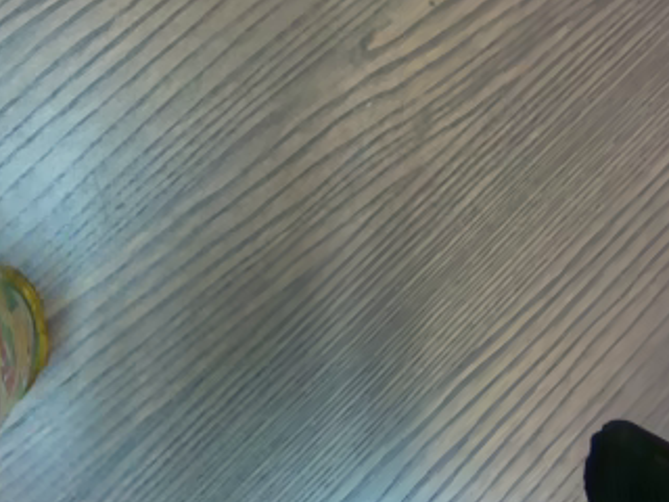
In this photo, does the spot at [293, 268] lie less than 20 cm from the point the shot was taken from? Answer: No
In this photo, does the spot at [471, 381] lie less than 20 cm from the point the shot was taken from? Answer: No
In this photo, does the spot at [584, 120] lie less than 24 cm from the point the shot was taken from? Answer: No
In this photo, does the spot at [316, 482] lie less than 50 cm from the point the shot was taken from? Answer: Yes
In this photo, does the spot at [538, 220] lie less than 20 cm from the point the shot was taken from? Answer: No
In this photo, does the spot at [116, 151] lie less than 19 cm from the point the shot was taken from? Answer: No
